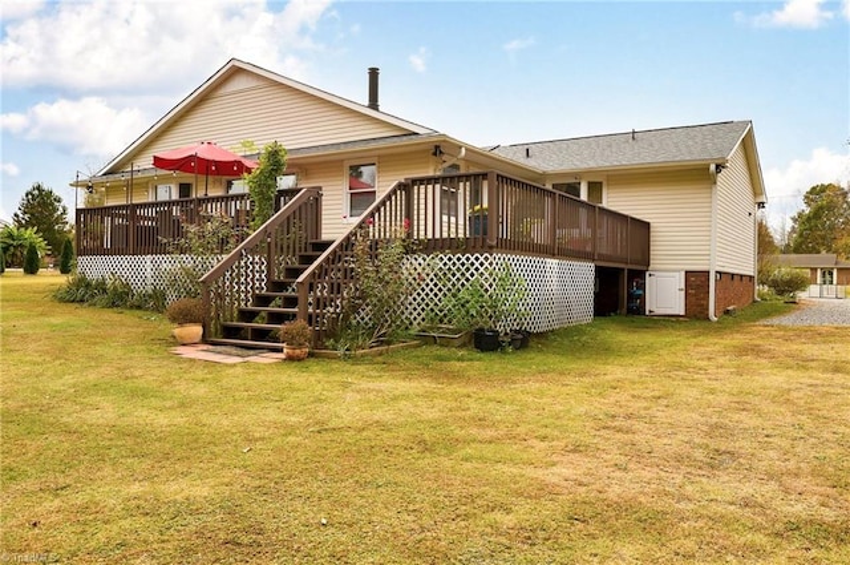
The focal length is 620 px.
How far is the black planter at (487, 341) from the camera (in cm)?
774.2
